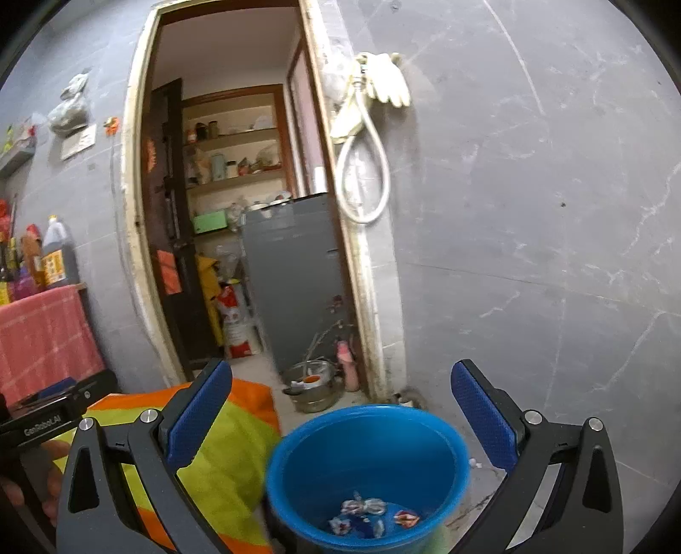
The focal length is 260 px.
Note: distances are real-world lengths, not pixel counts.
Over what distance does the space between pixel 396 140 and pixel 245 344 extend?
1.485 meters

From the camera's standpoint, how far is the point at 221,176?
1.793 m

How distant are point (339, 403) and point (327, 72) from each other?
4.182ft

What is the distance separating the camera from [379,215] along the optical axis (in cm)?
76.9

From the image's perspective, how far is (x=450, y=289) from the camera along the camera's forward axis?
64.9 cm

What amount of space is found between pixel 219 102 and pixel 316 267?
1745 mm

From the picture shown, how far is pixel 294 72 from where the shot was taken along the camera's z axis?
1512 millimetres

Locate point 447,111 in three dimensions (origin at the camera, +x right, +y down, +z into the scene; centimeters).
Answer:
(25.3, -39.9, 47.0)

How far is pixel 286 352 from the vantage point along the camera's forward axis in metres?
1.196

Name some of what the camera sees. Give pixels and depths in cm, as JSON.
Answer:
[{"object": "pink bottle", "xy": [347, 367], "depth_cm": 109.0}, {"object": "blue bucket", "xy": [366, 465], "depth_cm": 41.3}, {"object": "grey tiled wall", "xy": [532, 256], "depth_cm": 38.7}, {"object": "metal pot", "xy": [313, 386], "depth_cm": 99.0}]

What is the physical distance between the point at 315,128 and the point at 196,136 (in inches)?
42.34

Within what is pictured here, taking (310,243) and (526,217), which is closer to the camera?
(526,217)

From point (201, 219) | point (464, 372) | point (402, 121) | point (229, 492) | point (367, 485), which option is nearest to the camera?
point (464, 372)

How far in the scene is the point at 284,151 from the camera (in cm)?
187.1

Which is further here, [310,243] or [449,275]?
[310,243]

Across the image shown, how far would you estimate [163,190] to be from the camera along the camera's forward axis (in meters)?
1.277

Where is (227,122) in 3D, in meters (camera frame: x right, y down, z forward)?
(-0.937, -1.370, 1.776)

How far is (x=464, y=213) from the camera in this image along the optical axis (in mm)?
538
